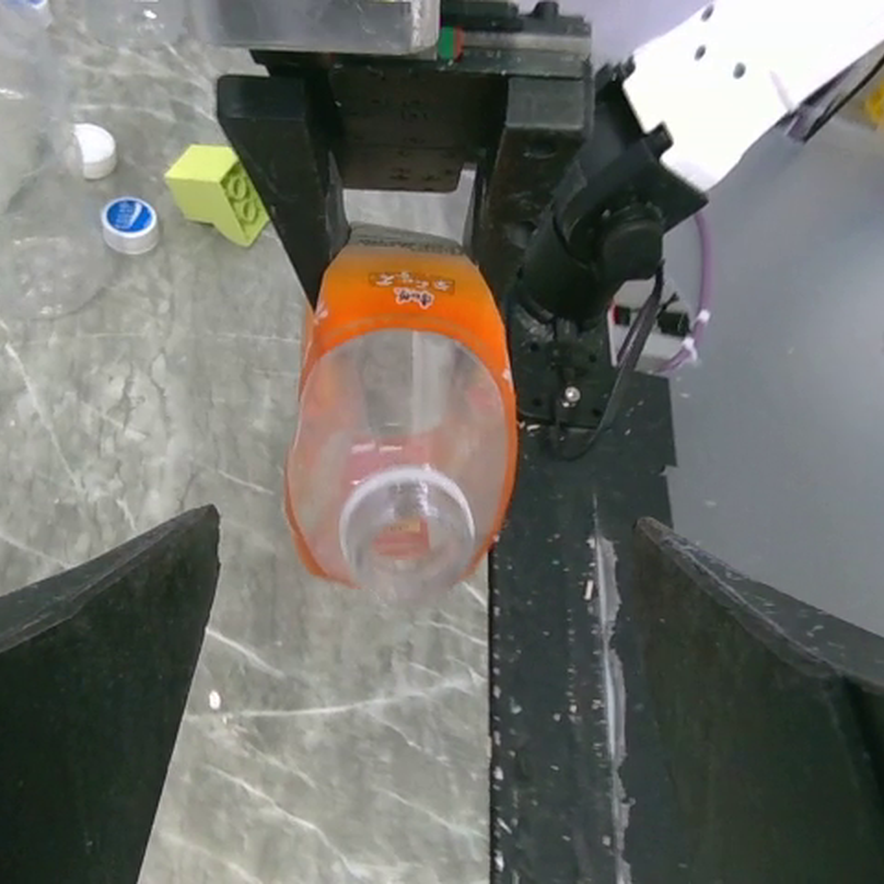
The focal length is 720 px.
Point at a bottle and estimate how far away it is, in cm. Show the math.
Location: (406, 442)
Opposite edges: (301, 402), (516, 432)
Span in pixels = √((516 − 301)² + (432 − 402)²) = 217 px
Actual span ≈ 5.9 cm
Depth = focal length × actual span ÷ span in pixels = 720 × 5.9 ÷ 217 = 19.6 cm
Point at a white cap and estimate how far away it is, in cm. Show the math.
Location: (127, 220)
Opposite edges: (130, 197), (130, 253)
Span in pixels = 253 − 197 = 56 px
Actual span ≈ 3.3 cm
Depth = focal length × actual span ÷ span in pixels = 720 × 3.3 ÷ 56 = 42.4 cm
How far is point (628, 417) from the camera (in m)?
0.462
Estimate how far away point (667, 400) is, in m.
0.476
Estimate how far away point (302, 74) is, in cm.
16.2
